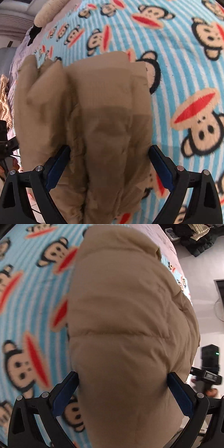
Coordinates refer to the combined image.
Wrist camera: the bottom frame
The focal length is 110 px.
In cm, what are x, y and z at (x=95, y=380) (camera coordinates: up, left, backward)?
(-3.9, 1.5, -8.7)

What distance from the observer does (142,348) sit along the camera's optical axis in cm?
8.3

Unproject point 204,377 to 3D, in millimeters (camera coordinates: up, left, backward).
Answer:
(-99, -220, -171)

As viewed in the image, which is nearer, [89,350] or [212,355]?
[89,350]

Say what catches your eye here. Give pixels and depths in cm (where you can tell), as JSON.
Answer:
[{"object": "monkey-print blanket", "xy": [27, 296]}, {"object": "tan padded jacket", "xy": [127, 330], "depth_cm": 8.4}]

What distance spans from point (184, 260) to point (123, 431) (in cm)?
195.9

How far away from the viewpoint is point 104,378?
0.276ft

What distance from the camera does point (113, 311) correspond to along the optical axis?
0.09 metres

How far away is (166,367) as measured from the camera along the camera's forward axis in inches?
3.65

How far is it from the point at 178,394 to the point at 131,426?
57 mm

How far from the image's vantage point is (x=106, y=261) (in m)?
0.09

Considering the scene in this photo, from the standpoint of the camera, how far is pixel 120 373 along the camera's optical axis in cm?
8.1

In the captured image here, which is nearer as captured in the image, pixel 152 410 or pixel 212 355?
pixel 152 410

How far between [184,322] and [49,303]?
18.9 centimetres

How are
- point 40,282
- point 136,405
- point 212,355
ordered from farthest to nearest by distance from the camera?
point 212,355, point 40,282, point 136,405

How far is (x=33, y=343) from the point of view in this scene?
0.11 m

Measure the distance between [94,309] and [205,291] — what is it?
4.995ft

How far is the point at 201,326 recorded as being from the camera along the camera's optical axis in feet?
3.05
